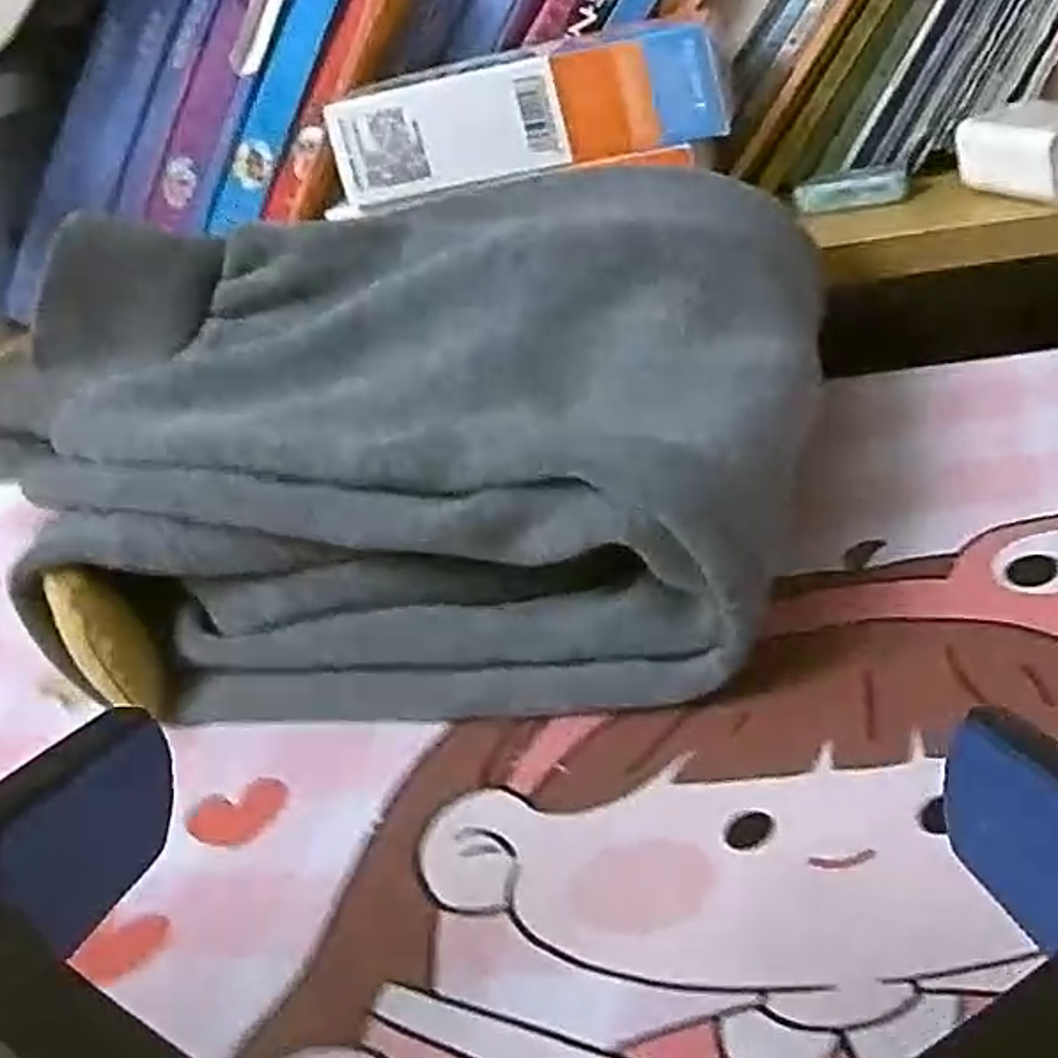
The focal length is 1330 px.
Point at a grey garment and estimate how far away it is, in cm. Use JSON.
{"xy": [452, 456], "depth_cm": 27.4}
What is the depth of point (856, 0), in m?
0.440
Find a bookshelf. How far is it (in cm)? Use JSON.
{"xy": [945, 233], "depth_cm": 40.8}
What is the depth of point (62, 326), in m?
0.356
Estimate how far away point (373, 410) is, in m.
0.300
